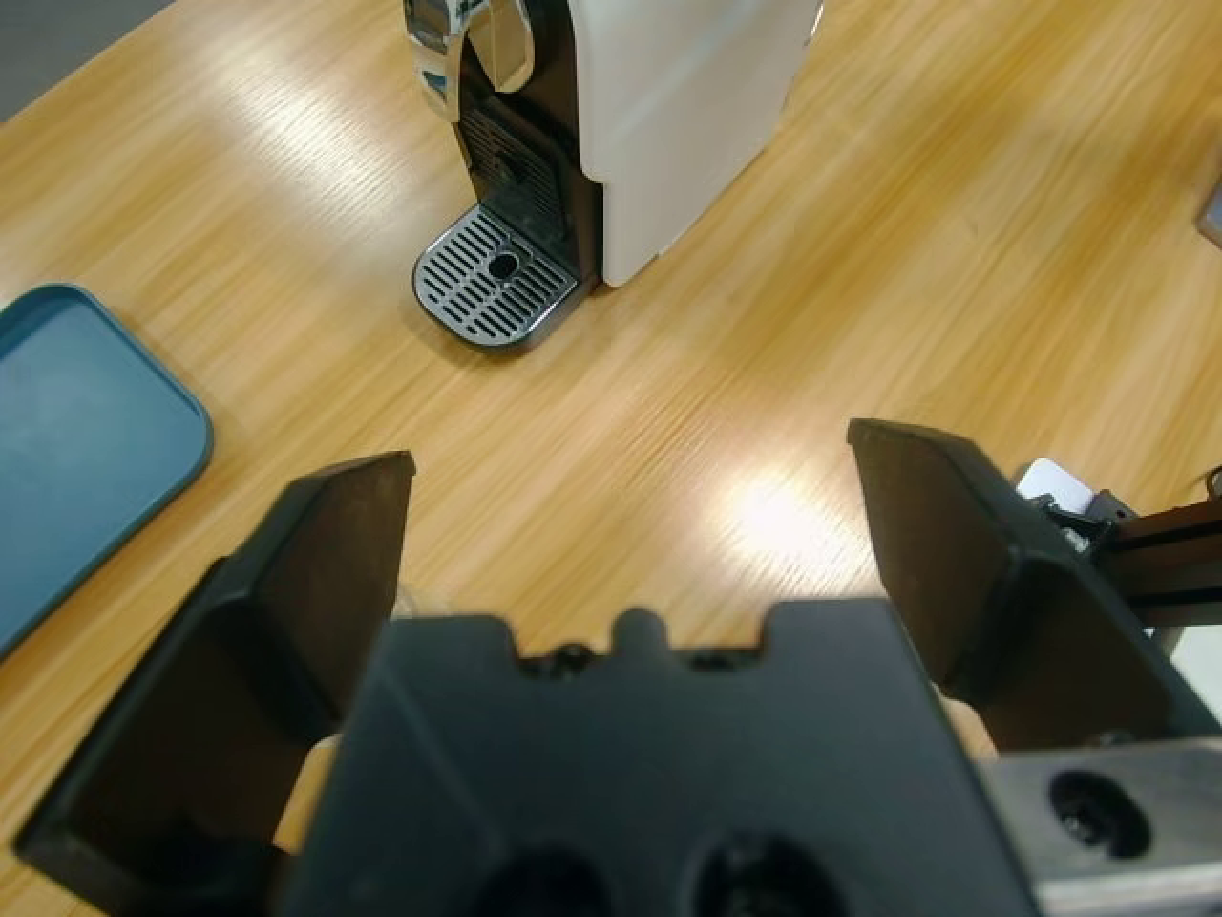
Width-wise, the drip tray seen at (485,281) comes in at 3 in.
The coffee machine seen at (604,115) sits 9 in from the camera.
